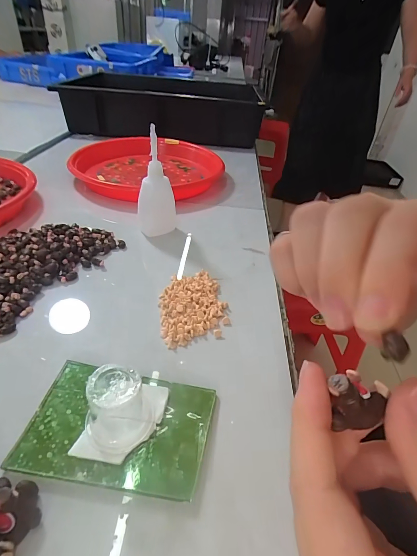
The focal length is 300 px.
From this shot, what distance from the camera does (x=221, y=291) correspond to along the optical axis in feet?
0.944

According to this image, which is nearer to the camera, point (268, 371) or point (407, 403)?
point (407, 403)

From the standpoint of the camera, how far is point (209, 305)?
265mm

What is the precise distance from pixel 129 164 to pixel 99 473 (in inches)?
19.22

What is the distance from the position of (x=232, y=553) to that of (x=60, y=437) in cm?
10.7

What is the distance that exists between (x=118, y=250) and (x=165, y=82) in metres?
0.716

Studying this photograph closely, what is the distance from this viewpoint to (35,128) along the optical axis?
3.119 feet

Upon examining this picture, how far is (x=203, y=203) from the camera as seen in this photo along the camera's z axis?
438 mm

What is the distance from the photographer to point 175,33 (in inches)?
82.64

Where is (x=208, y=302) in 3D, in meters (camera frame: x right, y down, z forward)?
(0.000, 0.021, 0.265)

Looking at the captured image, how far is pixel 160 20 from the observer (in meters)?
2.173

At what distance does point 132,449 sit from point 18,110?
106.9 centimetres

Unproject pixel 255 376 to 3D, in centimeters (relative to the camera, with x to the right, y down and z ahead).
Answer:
(3.4, 7.2, 22.2)

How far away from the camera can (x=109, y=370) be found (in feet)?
0.533

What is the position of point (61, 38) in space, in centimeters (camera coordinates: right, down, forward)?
(-62.4, -101.5, 128.3)

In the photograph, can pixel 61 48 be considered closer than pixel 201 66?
Yes

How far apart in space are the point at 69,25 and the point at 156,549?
1710 mm

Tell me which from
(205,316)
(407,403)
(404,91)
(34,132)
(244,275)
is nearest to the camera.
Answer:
(407,403)

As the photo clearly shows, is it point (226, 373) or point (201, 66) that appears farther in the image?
point (201, 66)

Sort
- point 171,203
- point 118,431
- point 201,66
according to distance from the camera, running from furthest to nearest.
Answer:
1. point 201,66
2. point 171,203
3. point 118,431

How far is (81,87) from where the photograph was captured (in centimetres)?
58.3

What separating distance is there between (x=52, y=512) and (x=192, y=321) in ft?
0.467

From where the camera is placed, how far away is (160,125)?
663 mm
